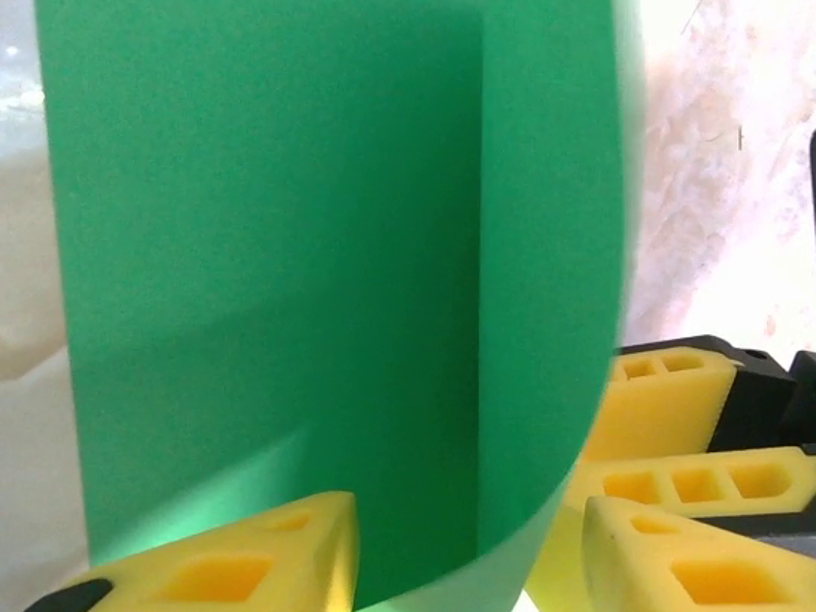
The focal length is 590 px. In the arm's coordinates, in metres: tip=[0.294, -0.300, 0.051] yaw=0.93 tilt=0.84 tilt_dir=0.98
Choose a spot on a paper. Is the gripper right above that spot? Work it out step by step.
Paper: pixel (299, 244)
Where the gripper would land: (334, 430)
Gap right in the picture ≈ -0.003 m
Gap up in the picture ≈ 0.039 m
Picture right, in the arm's axes = (cos(yaw), sin(yaw)) = (cos(0.93), sin(0.93)) = (0.598, 0.802)
Picture up, in the arm's axes = (-sin(yaw), cos(yaw)) = (-0.802, 0.598)
Move = gap right * picture right + gap up * picture up = -0.003 * (0.598, 0.802) + 0.039 * (-0.802, 0.598) = (-0.033, 0.021) m
New position = tip + move = (0.294, -0.300) + (-0.033, 0.021) = (0.261, -0.279) m
Distance to move = sqrt((-0.033)^2 + 0.021^2) = 0.039 m
Lined up (within 0.02 m)? 0.039 >= 0.02, so no
